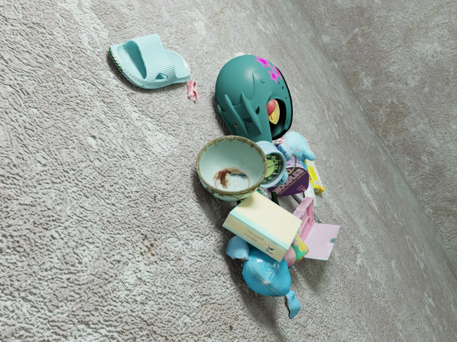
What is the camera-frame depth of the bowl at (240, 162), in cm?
99.4
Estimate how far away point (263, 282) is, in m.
0.925
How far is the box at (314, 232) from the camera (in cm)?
123.3
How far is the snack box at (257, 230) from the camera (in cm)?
97.6
